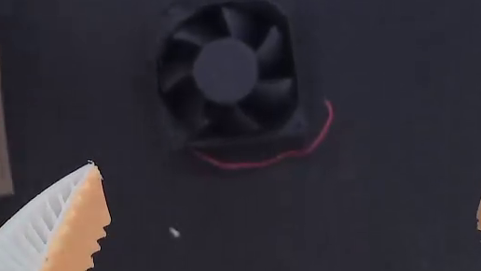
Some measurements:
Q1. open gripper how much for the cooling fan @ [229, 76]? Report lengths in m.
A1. 0.091 m

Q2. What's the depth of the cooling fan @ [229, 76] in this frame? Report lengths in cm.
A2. 32.9 cm

